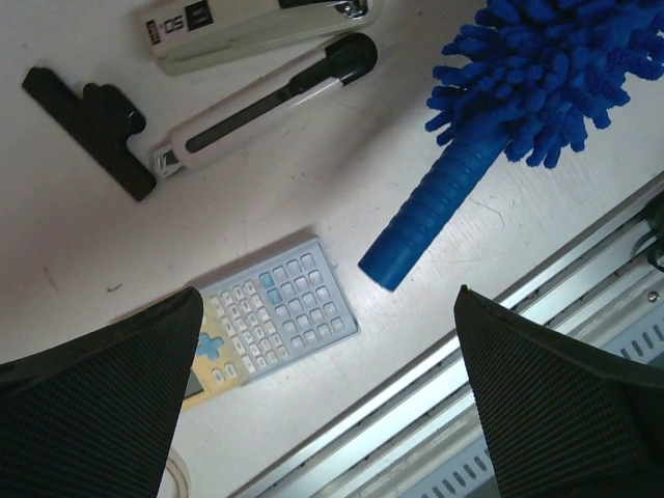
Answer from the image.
estimated 3D distance, pixel 599,195 to pixel 386,29 ... 207 millimeters
pixel 386,29 camera depth ... 278 millimeters
farther one between pixel 599,195 and pixel 530,468 ... Pixel 599,195
which nearer pixel 403,385 vs pixel 222,46 ... Pixel 222,46
pixel 251,357 distance to camera ... 294 millimeters
pixel 249,100 z-depth ... 270 millimeters
distance from pixel 403,385 to pixel 222,46 ... 279 millimeters
